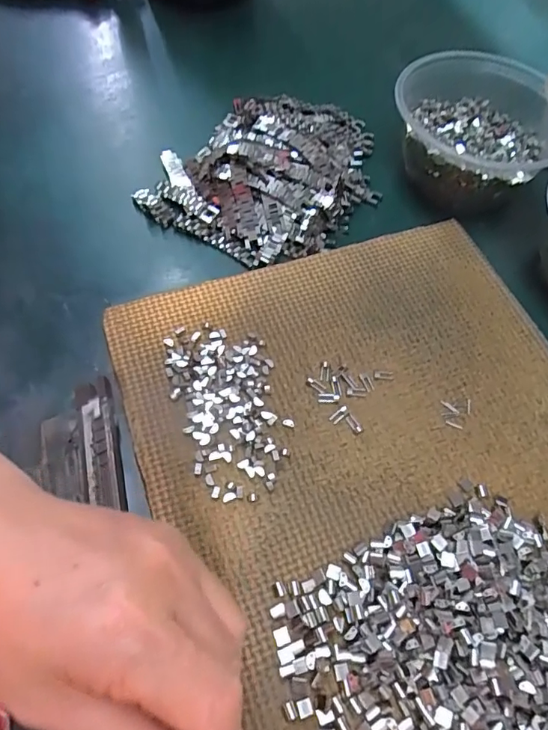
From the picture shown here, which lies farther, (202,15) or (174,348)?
(202,15)

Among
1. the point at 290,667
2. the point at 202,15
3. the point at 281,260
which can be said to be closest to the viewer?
the point at 290,667

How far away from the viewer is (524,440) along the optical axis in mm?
292

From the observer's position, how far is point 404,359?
0.32 meters

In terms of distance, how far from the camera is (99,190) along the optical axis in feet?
1.29

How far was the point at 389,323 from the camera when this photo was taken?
32.7 centimetres

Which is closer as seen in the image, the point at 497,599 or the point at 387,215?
the point at 497,599

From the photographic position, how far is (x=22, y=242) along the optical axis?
35.9cm

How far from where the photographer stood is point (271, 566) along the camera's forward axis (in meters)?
0.25

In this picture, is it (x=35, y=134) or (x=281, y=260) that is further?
(x=35, y=134)

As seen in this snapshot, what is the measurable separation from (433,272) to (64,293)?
250mm

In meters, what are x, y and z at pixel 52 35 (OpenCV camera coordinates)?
(-0.219, -0.326, 0.499)

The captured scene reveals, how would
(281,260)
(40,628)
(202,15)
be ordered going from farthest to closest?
1. (202,15)
2. (281,260)
3. (40,628)

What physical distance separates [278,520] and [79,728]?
0.12m

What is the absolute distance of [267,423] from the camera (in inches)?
11.30

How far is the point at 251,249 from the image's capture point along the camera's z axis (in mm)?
358

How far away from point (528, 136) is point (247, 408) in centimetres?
31.6

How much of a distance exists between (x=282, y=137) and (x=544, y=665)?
35.5 cm

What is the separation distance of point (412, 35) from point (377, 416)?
0.50m

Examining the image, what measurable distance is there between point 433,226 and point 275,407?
0.19 metres

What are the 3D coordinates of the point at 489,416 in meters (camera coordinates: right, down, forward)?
(0.128, 0.031, 0.299)

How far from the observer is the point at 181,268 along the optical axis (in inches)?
14.12

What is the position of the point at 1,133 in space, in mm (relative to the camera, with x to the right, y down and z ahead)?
(-229, -195, 428)
